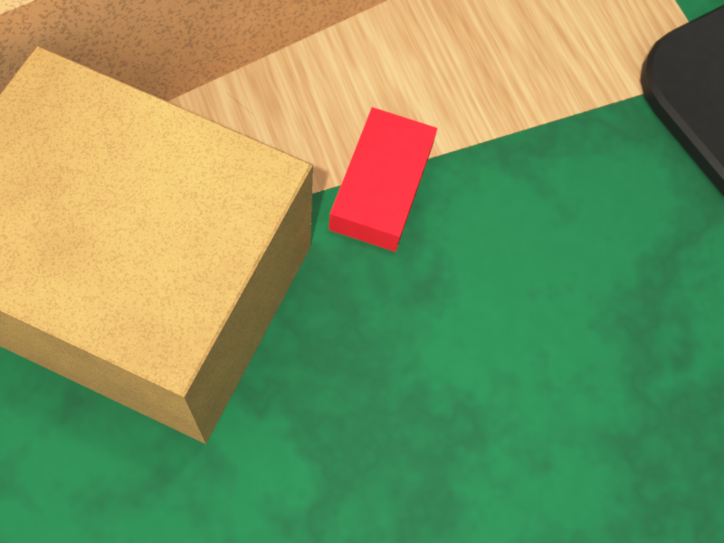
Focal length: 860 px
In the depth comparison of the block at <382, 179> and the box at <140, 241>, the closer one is the box.
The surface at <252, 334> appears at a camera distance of 28 cm.
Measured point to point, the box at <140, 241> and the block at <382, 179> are 10 cm apart.
